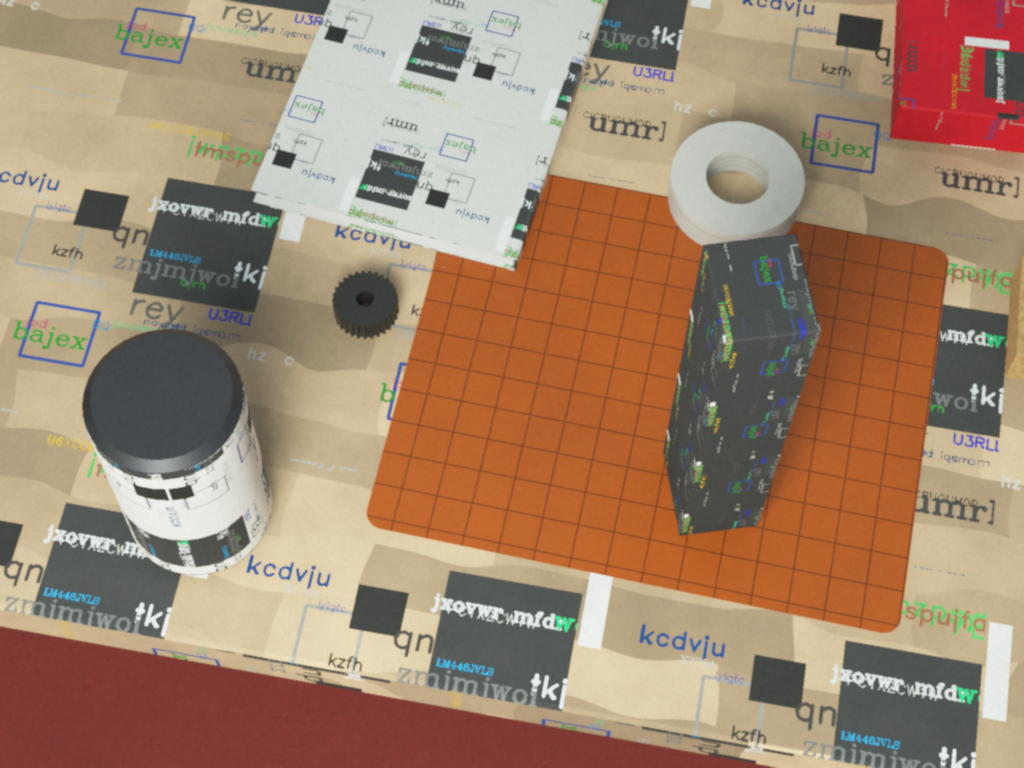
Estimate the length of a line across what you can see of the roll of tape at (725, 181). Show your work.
True size ≈ 6.8 cm
Edge pixels: (668, 189), (803, 172)
Size in pixels = √((803 - 668)² + (189 - 172)²) = 136 px
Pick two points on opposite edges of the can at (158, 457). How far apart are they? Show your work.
True size ≈ 6.3 cm
Edge pixels: (105, 473), (254, 431)
Size in pixels = √((254 - 105)² + (473 - 431)²) = 155 px
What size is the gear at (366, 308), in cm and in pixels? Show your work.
True size ≈ 3.3 cm
Edge pixels: (361, 272), (370, 337)
Size in pixels = √((370 - 361)² + (337 - 272)²) = 66 px
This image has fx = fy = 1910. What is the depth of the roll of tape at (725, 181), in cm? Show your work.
Depth = focal length · true size / size in pixels = 1910 · 6.8 / 136 = 95.5 cm
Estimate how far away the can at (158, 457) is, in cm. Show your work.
Depth = focal length · true size / size in pixels = 1910 · 6.3 / 155 = 77.6 cm
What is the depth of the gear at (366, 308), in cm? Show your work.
Depth = focal length · true size / size in pixels = 1910 · 3.3 / 66 = 95.5 cm
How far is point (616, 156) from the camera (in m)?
0.980
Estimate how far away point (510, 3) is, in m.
1.008
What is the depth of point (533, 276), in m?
0.947
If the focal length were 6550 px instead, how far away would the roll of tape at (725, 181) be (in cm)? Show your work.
Depth = focal length · true size / size in pixels = 6550 · 6.8 / 136 = 327.5 cm
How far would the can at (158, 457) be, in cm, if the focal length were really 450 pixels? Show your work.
Depth = focal length · true size / size in pixels = 450 · 6.3 / 155 = 18.3 cm
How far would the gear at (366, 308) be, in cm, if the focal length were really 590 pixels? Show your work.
Depth = focal length · true size / size in pixels = 590 · 3.3 / 66 = 29.5 cm
